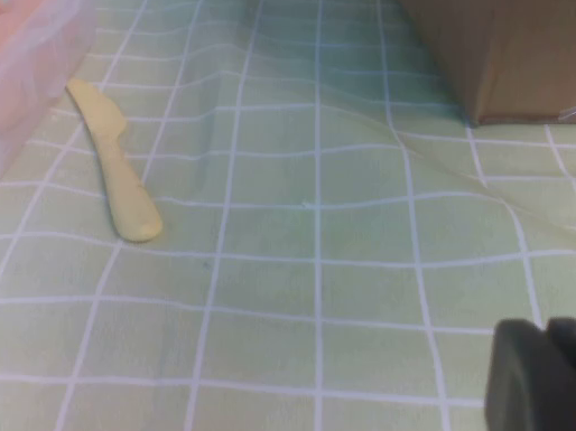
point column 219, row 164 depth estimate:
0.37 metres
true distance point column 77, row 188 to point column 386, row 91:
0.21 metres
nearer item, point column 77, row 188 vs point column 412, row 110:
point column 77, row 188
distance from camera to point column 148, row 236:
0.32 metres
